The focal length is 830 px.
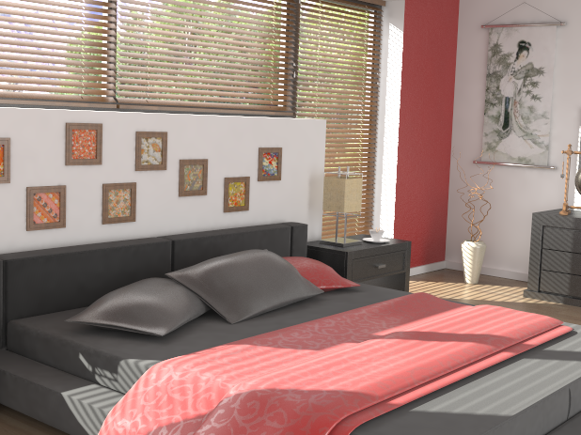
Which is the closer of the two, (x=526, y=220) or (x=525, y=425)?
(x=525, y=425)

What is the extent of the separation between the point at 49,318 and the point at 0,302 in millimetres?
209

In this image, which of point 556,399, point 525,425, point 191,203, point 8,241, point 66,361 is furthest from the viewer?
point 191,203

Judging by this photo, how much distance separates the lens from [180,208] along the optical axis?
4520mm

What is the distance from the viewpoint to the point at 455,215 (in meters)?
6.85

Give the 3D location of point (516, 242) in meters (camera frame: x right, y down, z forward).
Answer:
(1.78, 0.20, 6.50)

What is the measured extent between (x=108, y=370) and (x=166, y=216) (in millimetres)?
1438

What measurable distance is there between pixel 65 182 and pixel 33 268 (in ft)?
1.59

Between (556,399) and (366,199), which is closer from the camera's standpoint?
(556,399)

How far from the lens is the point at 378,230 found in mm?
5367

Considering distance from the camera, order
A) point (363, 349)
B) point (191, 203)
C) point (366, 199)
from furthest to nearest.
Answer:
point (366, 199) → point (191, 203) → point (363, 349)

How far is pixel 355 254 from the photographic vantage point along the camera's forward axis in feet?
16.5

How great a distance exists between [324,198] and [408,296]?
1309 mm

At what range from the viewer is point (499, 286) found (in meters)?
6.25

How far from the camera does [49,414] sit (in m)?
3.11

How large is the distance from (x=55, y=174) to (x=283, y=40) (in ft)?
6.96

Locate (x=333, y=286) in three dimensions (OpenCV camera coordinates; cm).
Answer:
(22, 35, 432)

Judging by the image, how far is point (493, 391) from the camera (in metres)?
2.83

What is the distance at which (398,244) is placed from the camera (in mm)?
5374

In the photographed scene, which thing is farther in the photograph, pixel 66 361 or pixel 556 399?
pixel 66 361

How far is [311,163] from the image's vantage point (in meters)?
5.32

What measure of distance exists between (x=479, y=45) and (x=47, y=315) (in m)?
4.27

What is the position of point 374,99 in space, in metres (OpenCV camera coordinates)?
(0.63, -0.89, 6.24)
